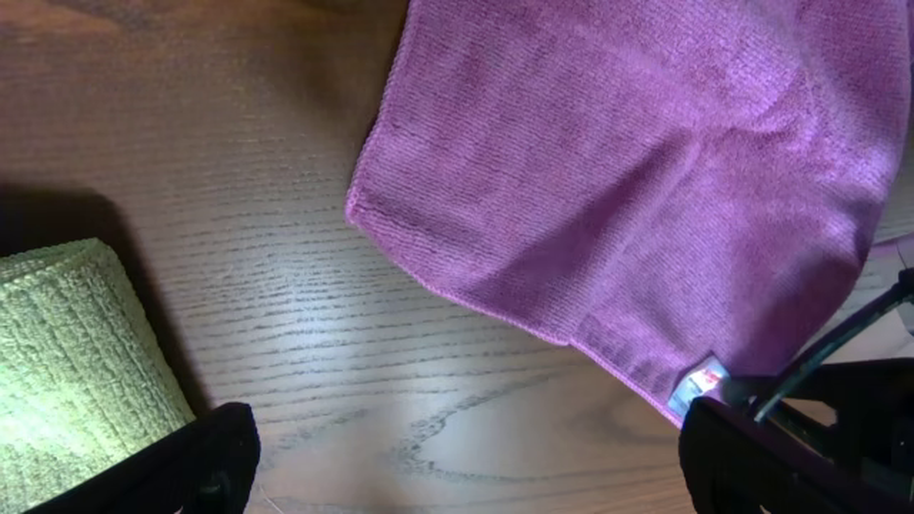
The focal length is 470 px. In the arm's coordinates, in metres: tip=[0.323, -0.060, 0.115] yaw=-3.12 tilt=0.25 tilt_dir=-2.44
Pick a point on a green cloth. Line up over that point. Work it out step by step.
Green cloth: at (93, 401)
Spot straight below the gripper: (407, 254)
Offset right in the picture ≈ -0.119 m
Offset up in the picture ≈ -0.042 m
Picture right, in the arm's axes = (cos(yaw), sin(yaw)) = (cos(-3.12), sin(-3.12)) = (-1.000, -0.022)
Picture up, in the arm's axes = (-sin(yaw), cos(yaw)) = (0.022, -1.000)
Move = offset right * picture right + offset up * picture up = -0.119 * (-1.000, -0.022) + (-0.042) * (0.022, -1.000) = (0.118, 0.045) m
New position = tip + move = (0.323, -0.060) + (0.118, 0.045) = (0.441, -0.015) m
Length of the move = sqrt(0.118^2 + 0.045^2) = 0.126 m
Lined up before moving (within 0.02 m)? 0.126 >= 0.02, so no
